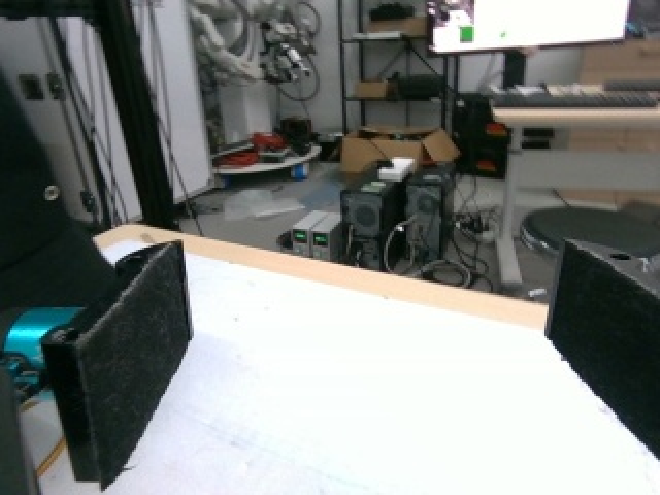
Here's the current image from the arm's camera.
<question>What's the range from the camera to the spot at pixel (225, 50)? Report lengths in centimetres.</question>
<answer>Roughly 265.0 cm</answer>
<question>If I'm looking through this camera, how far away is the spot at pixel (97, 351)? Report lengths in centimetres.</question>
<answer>Roughly 6.5 cm</answer>
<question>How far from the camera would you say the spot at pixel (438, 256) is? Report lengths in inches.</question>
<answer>Roughly 71.3 in</answer>
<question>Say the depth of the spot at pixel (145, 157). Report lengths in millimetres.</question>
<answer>Roughly 1376 mm</answer>
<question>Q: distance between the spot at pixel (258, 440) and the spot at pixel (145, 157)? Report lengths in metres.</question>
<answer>Roughly 1.264 m</answer>
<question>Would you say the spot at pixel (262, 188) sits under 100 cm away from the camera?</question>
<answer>No</answer>
